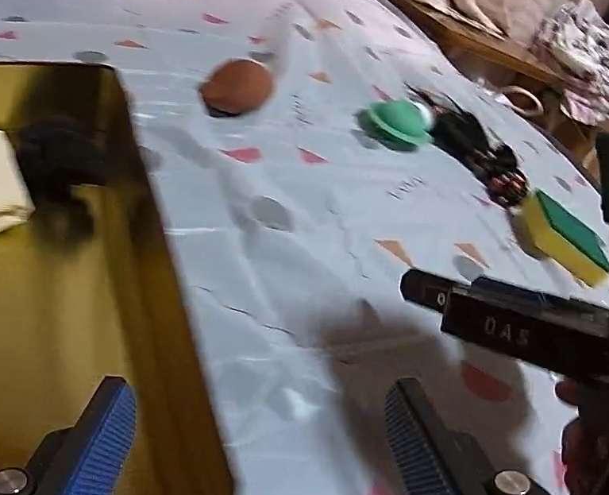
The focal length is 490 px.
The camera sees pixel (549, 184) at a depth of 59.3 centimeters.
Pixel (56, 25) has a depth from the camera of 42.4 centimeters.
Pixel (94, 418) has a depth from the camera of 9.3 centimeters.
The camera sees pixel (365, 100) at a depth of 52.7 centimeters.
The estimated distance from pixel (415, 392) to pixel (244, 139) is 30.6 centimeters.
